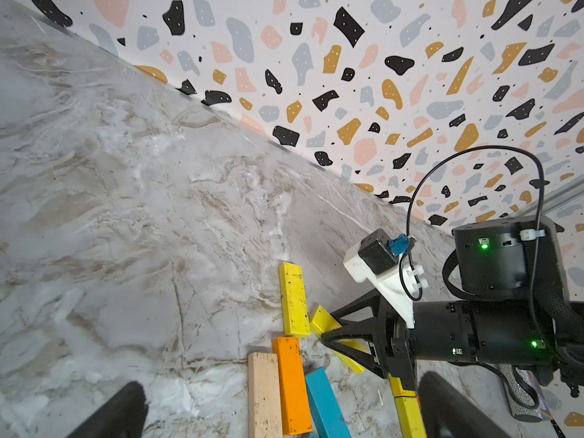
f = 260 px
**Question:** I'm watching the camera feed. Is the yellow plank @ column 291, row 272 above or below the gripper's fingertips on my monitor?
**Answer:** above

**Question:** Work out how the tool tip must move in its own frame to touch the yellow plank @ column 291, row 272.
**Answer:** right: 25 mm, down: 102 mm, forward: 233 mm

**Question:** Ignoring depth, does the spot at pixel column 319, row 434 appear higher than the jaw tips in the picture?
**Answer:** no

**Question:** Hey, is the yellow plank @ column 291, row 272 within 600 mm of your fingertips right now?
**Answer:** yes

